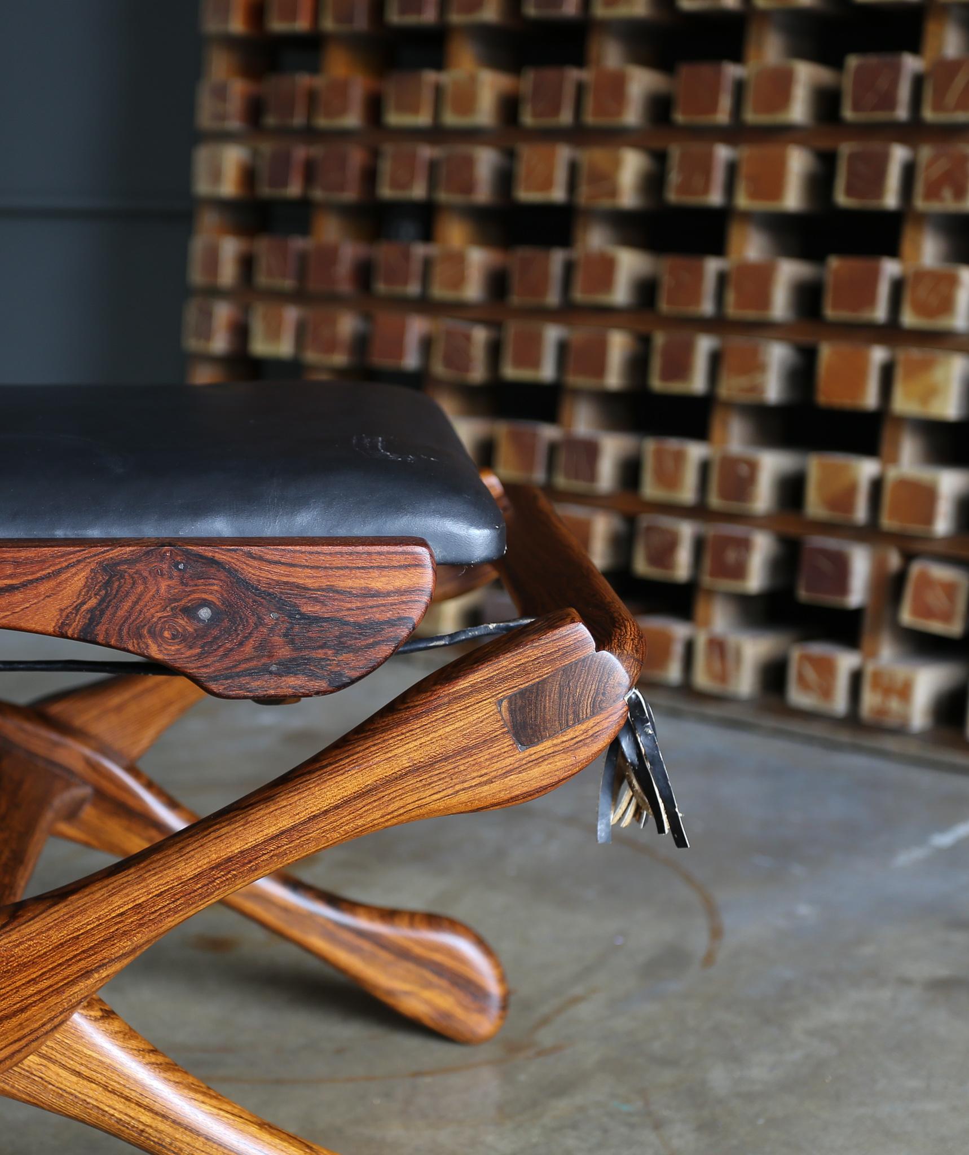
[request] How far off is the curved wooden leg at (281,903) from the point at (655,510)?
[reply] About 0.75 metres.
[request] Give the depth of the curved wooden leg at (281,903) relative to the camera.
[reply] About 1.35 metres.
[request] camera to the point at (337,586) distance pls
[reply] About 1.10 metres.
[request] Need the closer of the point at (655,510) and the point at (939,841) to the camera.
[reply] The point at (939,841).
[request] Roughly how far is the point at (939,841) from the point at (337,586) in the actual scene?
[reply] About 0.74 metres.
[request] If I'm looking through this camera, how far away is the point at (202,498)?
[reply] About 1.12 metres.
